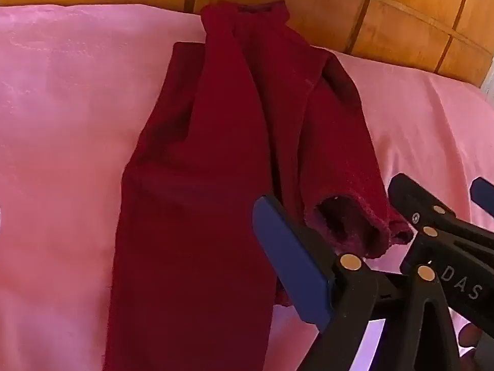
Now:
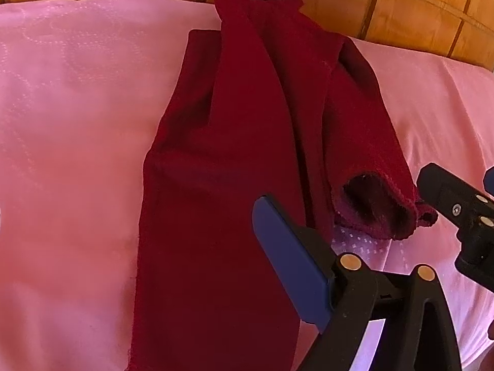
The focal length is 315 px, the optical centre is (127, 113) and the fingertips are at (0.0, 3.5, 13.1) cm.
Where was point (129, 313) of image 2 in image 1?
[104, 320]
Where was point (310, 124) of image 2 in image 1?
[287, 140]
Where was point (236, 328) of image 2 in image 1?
[207, 338]
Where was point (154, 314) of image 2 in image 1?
[128, 322]
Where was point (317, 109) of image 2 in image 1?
[295, 125]
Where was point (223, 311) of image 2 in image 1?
[195, 322]
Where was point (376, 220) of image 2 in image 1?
[349, 238]
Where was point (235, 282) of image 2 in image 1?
[207, 295]
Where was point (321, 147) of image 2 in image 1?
[297, 164]
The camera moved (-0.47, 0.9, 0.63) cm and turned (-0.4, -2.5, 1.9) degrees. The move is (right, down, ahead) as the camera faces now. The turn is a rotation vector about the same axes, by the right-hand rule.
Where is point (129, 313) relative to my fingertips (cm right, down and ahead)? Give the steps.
In image 1: (104, 320)
Lens distortion: too large to triangulate
Estimated depth ~ 18.1 cm
Right of the camera ~ 0.1 cm
Down from the camera ~ 13.4 cm
From the fingertips = (right, down, depth) - fingertips = (0.1, 13.4, 18.1) - (0.0, 3.5, 13.1) = (0.1, 9.9, 5.0) cm
If I closed now, would that point be between the fingertips? no
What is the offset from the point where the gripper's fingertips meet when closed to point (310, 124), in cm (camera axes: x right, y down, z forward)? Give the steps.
In image 1: (287, 140)
Lens distortion: too large to triangulate
Estimated depth ~ 22.6 cm
Right of the camera ~ 14.9 cm
Down from the camera ~ 0.8 cm
From the fingertips = (right, down, depth) - fingertips = (14.9, 0.8, 22.6) - (0.0, 3.5, 13.1) = (14.9, -2.7, 9.5) cm
If I closed now, would that point be between the fingertips? no
